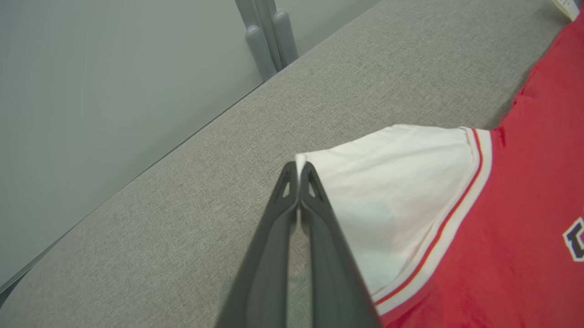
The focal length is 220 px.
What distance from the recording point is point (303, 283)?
6.28 inches

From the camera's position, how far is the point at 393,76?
22.8 cm

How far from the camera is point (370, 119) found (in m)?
0.21

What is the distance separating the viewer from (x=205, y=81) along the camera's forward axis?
481mm

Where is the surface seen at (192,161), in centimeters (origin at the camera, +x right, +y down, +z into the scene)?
(-10.3, 0.6, 23.3)

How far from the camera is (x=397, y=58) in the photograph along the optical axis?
238 millimetres

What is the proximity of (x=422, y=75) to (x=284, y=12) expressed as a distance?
0.36 m

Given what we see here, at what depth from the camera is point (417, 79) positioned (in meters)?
0.22

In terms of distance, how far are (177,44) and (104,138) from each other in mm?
245

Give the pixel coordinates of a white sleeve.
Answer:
(388, 182)

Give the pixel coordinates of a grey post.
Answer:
(267, 32)

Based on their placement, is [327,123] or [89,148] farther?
[89,148]

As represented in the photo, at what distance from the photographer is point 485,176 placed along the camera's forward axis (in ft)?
0.54

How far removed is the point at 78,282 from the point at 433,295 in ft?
0.98

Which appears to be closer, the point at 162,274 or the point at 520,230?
the point at 520,230

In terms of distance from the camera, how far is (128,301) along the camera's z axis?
0.18m

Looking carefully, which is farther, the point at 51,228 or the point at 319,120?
the point at 51,228

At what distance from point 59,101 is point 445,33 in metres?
0.57

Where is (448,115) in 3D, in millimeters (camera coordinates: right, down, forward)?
(141, -36, 196)
